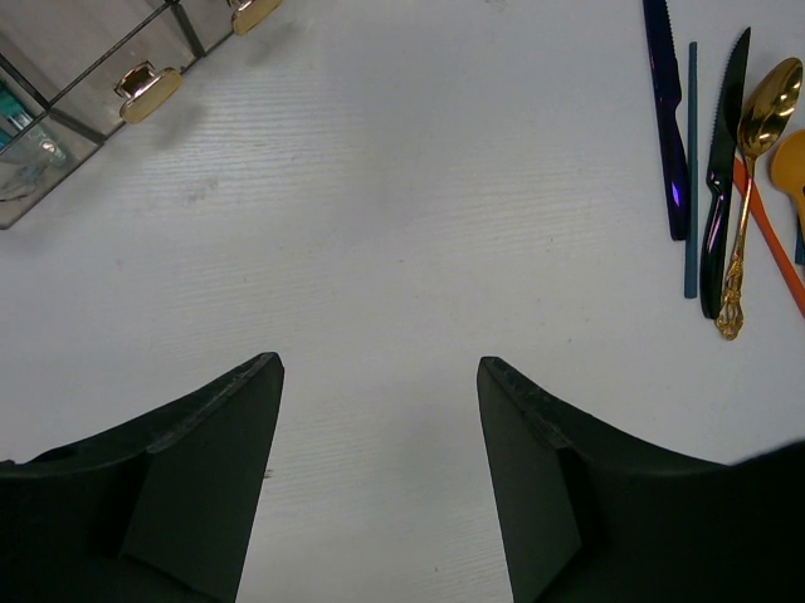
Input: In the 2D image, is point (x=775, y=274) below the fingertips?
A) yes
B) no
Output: B
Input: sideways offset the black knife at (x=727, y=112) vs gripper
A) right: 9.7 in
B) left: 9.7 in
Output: A
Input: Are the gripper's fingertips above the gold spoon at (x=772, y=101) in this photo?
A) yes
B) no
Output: B
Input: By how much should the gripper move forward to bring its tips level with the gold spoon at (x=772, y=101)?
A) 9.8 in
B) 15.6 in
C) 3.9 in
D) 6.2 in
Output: A
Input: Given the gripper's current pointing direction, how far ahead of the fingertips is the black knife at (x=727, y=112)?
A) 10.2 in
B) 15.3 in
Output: A
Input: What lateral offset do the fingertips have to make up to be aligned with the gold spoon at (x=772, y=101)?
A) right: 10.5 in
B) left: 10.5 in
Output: A
